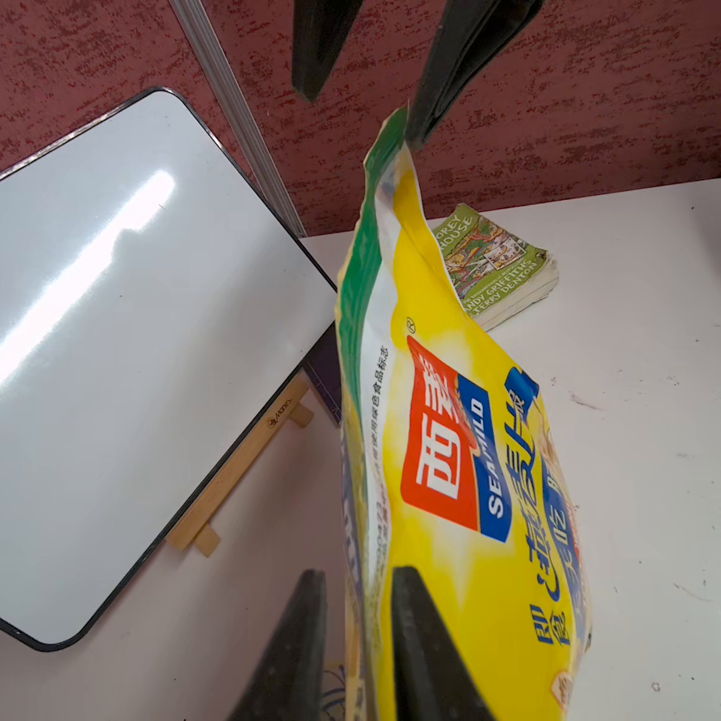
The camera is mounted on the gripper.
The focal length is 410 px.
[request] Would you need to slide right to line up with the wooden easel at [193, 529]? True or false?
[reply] false
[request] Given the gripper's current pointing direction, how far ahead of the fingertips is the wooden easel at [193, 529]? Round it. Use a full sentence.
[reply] Measured along the approach axis, the fingertips are short of the wooden easel at [193, 529] by 20 cm.
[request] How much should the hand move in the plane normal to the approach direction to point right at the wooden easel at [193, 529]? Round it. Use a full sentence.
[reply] The sideways and vertical offset from the gripper's axis to the wooden easel at [193, 529] is 15 cm left and 21 cm down.
